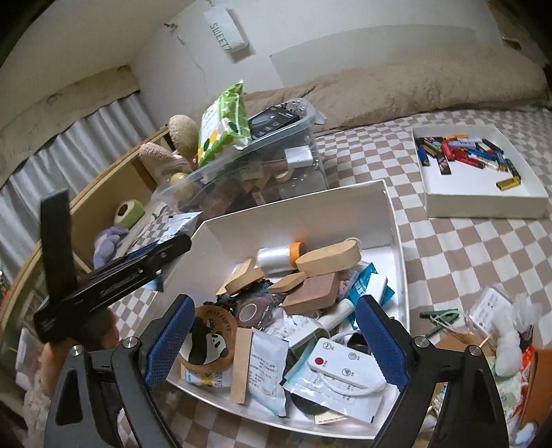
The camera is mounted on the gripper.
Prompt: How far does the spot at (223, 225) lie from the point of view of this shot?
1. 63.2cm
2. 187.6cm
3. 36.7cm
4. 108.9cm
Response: 3.

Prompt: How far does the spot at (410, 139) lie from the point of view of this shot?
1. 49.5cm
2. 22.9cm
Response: 1.

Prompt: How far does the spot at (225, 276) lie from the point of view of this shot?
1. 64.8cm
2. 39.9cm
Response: 2.

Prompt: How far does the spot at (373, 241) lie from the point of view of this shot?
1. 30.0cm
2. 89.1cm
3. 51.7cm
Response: 1.

